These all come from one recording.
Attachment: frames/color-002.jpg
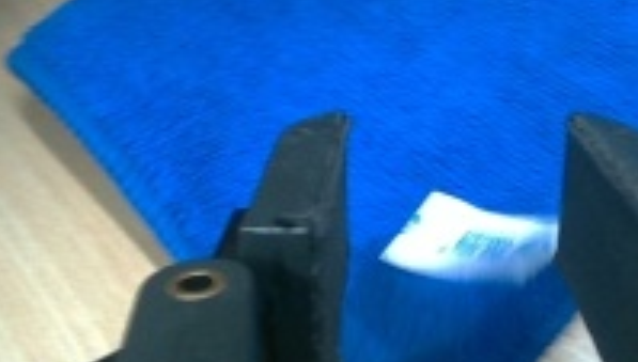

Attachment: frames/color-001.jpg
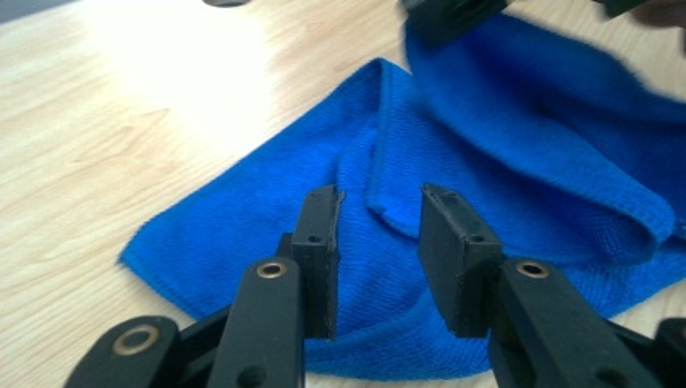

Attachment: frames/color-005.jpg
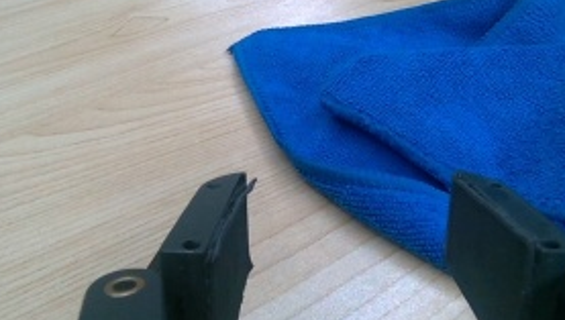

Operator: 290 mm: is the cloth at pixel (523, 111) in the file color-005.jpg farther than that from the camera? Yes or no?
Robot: No.
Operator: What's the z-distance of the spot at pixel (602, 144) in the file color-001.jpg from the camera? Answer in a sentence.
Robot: In camera coordinates, the spot at pixel (602, 144) in the file color-001.jpg has a depth of 182 mm.
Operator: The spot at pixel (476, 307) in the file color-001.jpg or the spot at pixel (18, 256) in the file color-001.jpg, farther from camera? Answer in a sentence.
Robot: Between the spot at pixel (476, 307) in the file color-001.jpg and the spot at pixel (18, 256) in the file color-001.jpg, the one lying at greater depth is the spot at pixel (18, 256) in the file color-001.jpg.
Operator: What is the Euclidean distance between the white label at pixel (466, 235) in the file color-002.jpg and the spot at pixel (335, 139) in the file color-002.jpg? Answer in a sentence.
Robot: The estimated distance from the spot at pixel (335, 139) in the file color-002.jpg to the white label at pixel (466, 235) in the file color-002.jpg is 62 mm.
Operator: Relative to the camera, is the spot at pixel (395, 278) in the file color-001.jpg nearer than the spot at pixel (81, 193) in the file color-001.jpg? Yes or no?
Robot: Yes.
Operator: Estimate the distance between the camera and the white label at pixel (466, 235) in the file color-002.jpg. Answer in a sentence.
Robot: The distance between the lens and the white label at pixel (466, 235) in the file color-002.jpg is 146 mm.
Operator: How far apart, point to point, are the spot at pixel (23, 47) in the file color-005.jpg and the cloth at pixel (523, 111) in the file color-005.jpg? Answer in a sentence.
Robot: The distance separating the spot at pixel (23, 47) in the file color-005.jpg and the cloth at pixel (523, 111) in the file color-005.jpg is roughly 246 mm.
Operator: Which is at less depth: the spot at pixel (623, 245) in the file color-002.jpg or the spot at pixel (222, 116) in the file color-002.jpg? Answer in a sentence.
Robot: Of the spot at pixel (623, 245) in the file color-002.jpg and the spot at pixel (222, 116) in the file color-002.jpg, the lower depth value goes to the spot at pixel (623, 245) in the file color-002.jpg.
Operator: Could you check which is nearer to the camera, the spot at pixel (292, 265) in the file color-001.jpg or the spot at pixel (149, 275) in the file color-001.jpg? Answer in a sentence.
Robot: Comparing the spot at pixel (292, 265) in the file color-001.jpg with the spot at pixel (149, 275) in the file color-001.jpg, the nearer to the camera is the spot at pixel (292, 265) in the file color-001.jpg.
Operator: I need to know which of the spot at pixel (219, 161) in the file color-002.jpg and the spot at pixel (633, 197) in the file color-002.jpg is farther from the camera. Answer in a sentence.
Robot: Seen from the camera, of the spot at pixel (219, 161) in the file color-002.jpg and the spot at pixel (633, 197) in the file color-002.jpg the further one is the spot at pixel (219, 161) in the file color-002.jpg.
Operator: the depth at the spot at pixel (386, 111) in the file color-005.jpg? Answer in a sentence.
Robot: The range from the camera to the spot at pixel (386, 111) in the file color-005.jpg is 186 mm.
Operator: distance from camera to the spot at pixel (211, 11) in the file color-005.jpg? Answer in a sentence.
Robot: The estimated depth of the spot at pixel (211, 11) in the file color-005.jpg from the camera is 260 mm.
